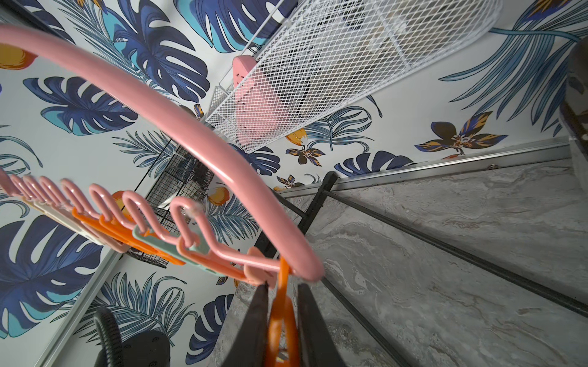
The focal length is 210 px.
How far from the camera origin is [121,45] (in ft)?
1.591

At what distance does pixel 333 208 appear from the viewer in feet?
1.981

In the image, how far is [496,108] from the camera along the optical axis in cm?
34.0

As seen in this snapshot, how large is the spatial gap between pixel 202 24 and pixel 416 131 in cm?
46.4

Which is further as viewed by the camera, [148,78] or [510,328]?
[148,78]

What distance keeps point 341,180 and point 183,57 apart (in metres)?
0.520

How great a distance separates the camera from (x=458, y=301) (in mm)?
317

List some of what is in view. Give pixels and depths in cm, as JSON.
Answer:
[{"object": "end orange clip", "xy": [281, 321], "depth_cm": 7.4}]

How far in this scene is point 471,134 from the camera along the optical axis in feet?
1.286

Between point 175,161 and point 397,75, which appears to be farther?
point 175,161

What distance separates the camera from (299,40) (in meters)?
0.297

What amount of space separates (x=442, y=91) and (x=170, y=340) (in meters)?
0.919

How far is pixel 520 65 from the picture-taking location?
28.6 cm

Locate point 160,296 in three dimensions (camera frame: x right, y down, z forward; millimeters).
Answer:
(-387, 340, 639)

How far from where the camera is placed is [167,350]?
0.244 m

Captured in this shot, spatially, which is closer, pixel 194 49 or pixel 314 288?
pixel 194 49

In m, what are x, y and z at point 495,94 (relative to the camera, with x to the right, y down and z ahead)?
(0.333, -0.126, 0.324)

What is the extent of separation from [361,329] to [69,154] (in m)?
0.810
